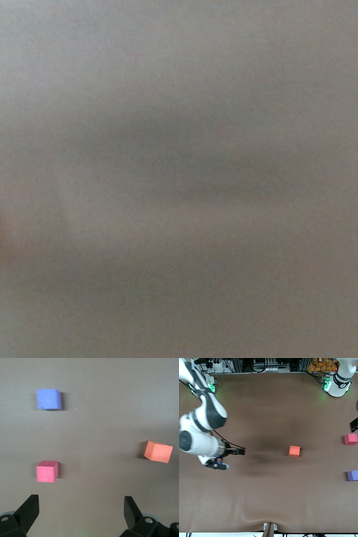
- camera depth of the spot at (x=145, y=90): 39 cm.
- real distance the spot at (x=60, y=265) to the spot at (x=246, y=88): 20 cm.
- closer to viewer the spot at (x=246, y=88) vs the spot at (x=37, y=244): The spot at (x=246, y=88).
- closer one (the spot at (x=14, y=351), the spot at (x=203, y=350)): The spot at (x=203, y=350).
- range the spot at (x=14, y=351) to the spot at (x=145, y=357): 12 cm.
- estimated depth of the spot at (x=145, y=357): 49 cm.
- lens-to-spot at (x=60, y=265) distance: 48 cm.
